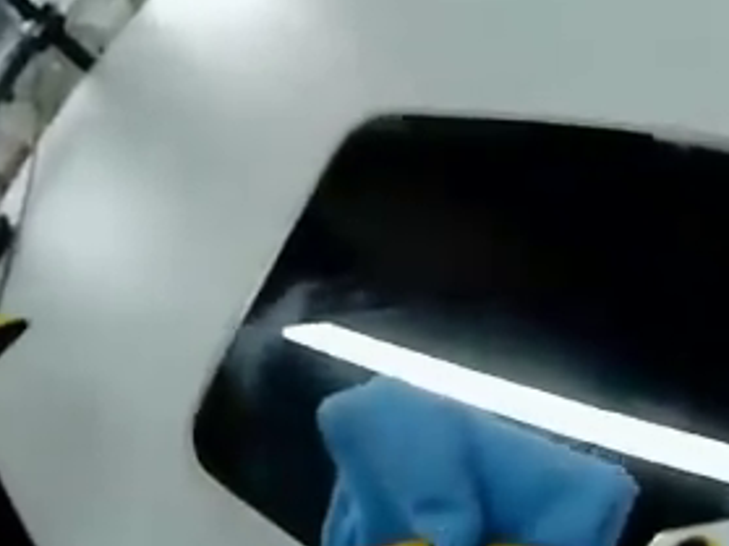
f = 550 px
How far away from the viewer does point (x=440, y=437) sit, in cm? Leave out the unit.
11.8
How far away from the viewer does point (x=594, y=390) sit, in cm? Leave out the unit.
12.9
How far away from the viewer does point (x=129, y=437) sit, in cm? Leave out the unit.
22.8
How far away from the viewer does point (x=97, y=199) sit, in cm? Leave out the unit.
37.6
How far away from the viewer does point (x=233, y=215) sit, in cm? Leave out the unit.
26.1
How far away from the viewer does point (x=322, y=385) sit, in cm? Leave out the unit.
17.7
